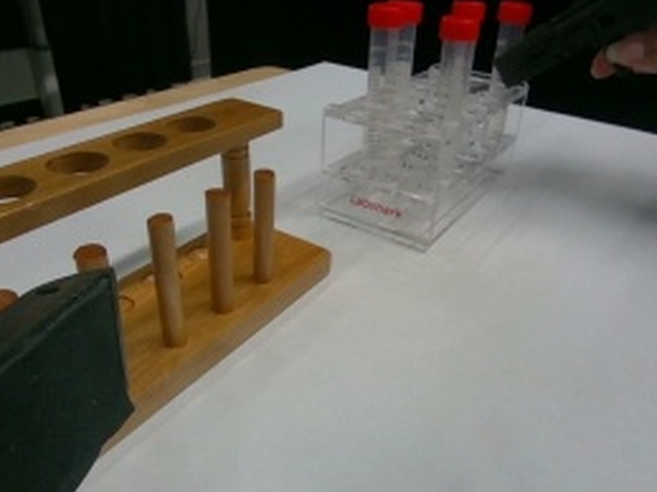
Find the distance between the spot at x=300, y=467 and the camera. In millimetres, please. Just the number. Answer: 198
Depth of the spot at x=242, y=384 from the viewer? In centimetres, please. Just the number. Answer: 23.4
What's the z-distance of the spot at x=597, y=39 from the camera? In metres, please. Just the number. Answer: 0.344
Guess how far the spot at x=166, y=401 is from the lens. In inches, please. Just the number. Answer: 8.7
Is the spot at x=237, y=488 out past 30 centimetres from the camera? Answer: No
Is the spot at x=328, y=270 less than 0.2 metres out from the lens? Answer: No
